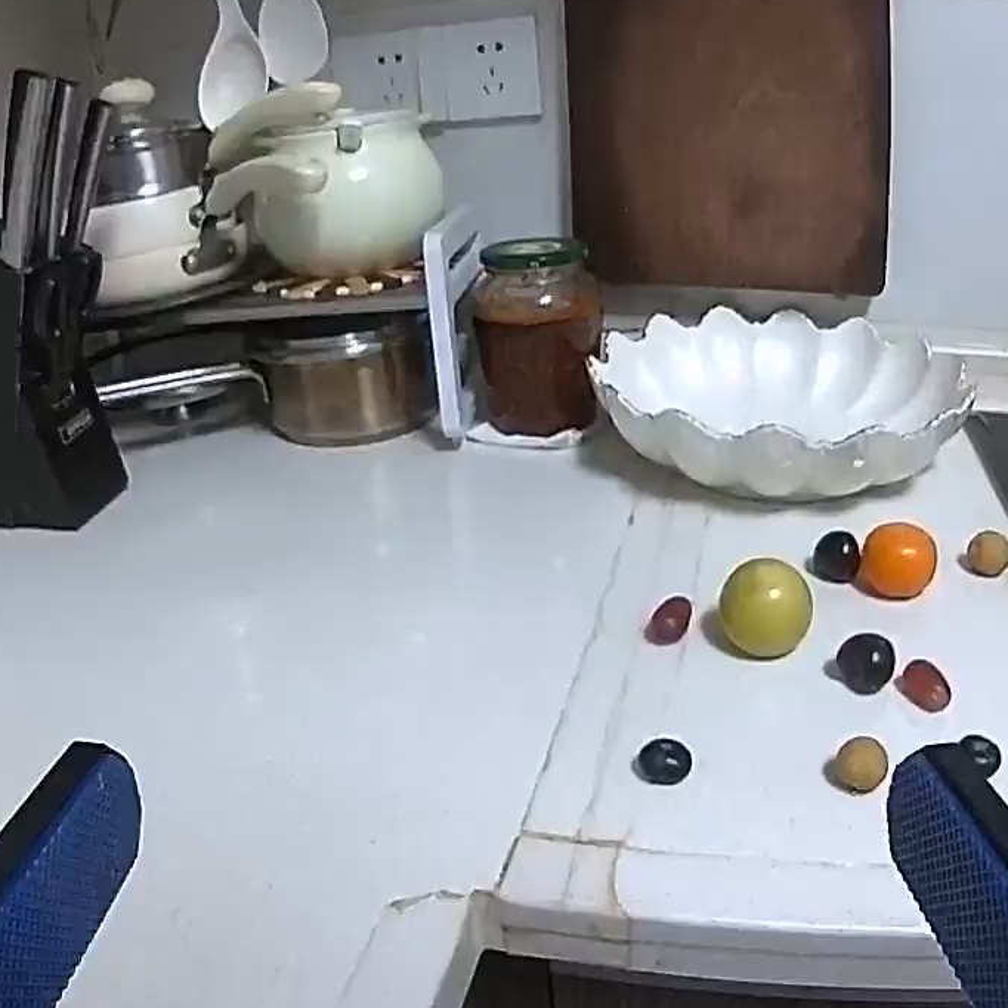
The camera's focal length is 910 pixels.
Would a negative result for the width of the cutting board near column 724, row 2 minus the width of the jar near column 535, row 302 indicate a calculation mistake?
yes
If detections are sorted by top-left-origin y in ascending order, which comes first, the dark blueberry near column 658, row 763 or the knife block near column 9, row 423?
the knife block
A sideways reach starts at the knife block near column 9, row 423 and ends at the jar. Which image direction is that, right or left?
right
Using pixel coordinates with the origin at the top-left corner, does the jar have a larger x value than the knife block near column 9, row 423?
yes
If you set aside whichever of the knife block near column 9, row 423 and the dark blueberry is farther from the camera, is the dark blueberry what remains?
yes
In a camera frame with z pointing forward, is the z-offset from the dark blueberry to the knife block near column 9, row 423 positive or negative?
positive
